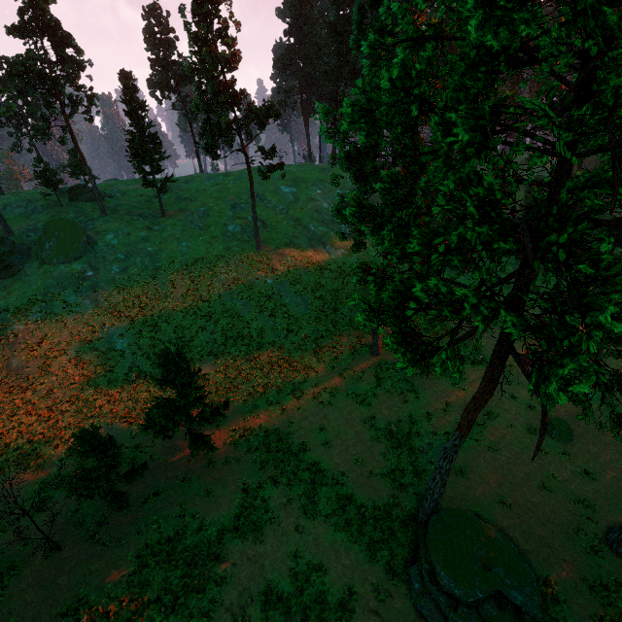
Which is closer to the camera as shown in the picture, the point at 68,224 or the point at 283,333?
the point at 283,333

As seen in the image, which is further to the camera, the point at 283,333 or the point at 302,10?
the point at 302,10

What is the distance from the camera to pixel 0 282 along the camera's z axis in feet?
105

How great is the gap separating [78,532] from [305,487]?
1234cm

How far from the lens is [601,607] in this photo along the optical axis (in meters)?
14.1

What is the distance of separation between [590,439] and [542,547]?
8.90m

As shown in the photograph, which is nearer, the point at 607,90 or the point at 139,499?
the point at 607,90

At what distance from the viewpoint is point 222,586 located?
49.1 feet

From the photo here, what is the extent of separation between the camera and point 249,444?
2206 cm

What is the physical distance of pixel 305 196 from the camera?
49.9m

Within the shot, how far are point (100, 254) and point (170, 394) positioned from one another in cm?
2086

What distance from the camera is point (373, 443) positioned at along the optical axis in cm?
2164

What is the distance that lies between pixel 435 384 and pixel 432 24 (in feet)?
77.4

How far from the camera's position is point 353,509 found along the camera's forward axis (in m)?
18.2

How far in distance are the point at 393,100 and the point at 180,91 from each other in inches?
2430

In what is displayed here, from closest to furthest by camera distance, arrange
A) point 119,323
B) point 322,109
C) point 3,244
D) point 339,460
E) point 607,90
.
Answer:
point 607,90 < point 322,109 < point 339,460 < point 119,323 < point 3,244

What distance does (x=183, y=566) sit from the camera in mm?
15578

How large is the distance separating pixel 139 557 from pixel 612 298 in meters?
21.0

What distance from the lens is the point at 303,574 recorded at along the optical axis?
15.6m

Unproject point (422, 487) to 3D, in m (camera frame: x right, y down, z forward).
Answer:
(6.81, 10.79, 19.03)

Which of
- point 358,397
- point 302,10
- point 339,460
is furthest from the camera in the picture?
point 302,10

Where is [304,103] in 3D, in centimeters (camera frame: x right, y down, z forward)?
(-145, -4779, 7162)

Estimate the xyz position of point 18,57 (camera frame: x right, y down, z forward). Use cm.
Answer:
(-3234, -2803, 3444)
